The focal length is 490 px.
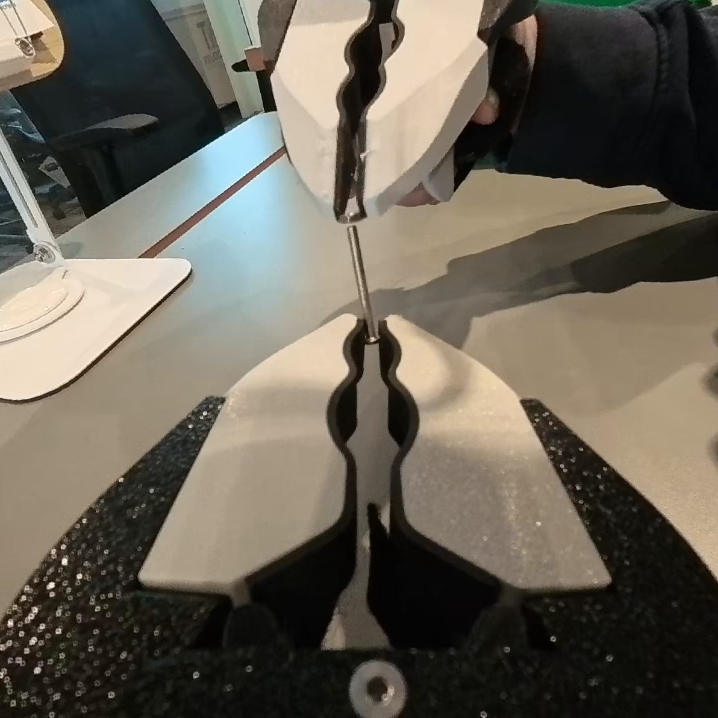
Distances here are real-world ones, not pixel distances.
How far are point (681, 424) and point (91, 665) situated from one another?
0.21 metres

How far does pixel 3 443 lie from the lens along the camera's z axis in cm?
27.7

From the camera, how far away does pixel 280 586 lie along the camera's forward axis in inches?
2.61

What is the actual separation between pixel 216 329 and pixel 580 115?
242mm

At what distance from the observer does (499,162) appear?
25.6 centimetres

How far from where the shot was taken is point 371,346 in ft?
0.85

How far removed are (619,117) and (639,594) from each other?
0.760 feet

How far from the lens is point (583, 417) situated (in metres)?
0.21

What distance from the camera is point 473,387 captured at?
0.325ft

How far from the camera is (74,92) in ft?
3.40

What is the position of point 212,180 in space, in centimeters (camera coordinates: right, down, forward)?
(-17.6, -21.8, 59.2)

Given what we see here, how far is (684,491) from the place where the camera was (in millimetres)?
171

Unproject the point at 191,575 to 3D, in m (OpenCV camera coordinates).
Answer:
(-0.022, 0.029, 0.065)

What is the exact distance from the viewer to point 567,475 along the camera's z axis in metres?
0.08

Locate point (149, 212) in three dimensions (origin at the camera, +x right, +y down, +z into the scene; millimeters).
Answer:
(-230, -163, 543)
